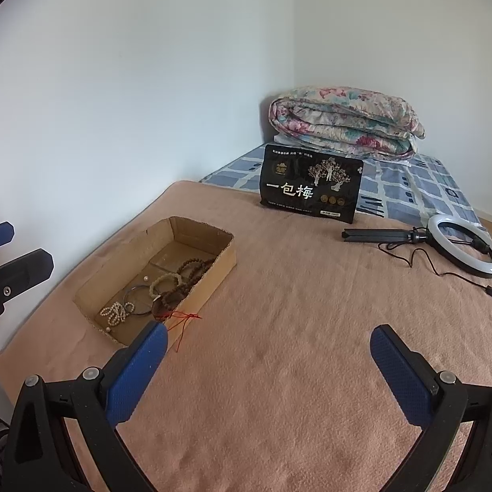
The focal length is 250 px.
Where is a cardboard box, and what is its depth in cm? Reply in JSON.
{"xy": [157, 252], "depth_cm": 46.4}
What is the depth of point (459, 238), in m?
0.526
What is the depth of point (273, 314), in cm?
36.3
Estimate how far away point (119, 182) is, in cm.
52.3
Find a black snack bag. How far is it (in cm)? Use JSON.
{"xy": [308, 182], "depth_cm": 55.0}
